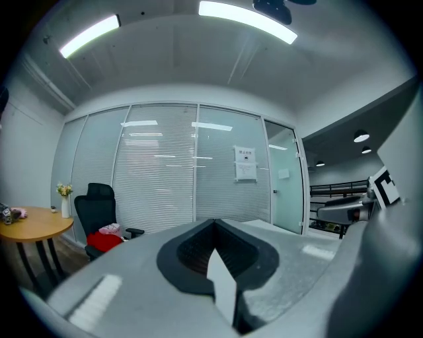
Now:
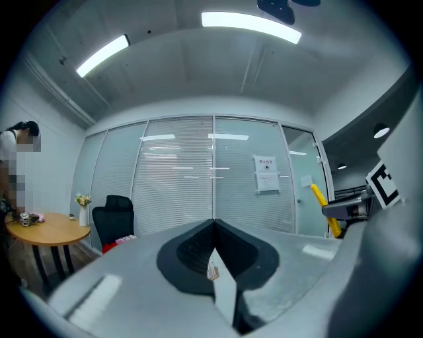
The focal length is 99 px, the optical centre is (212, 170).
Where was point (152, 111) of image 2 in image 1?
[135, 96]
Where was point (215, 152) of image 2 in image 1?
[197, 141]
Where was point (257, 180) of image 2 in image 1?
[236, 169]
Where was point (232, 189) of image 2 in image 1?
[212, 177]
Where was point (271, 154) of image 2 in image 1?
[252, 146]
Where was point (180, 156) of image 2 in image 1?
[162, 143]
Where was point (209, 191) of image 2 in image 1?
[189, 178]
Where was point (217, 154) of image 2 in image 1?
[199, 143]
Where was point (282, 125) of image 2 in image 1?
[265, 120]
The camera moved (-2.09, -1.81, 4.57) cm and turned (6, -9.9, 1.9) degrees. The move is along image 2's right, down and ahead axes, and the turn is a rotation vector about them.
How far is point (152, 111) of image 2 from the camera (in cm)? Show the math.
Same point in image 1: (135, 96)
Lens distortion: too large to triangulate
Estimated depth ≈ 143.5 cm
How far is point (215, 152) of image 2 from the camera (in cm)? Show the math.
Same point in image 1: (197, 141)
Lens distortion: small
Corrected for the turn = (197, 141) rotated by (-6, 9.9, -1.9) degrees = (214, 152)
Shift in x = 214 - 215 = -1 px, too small to triangulate
Estimated depth ≈ 123.0 cm
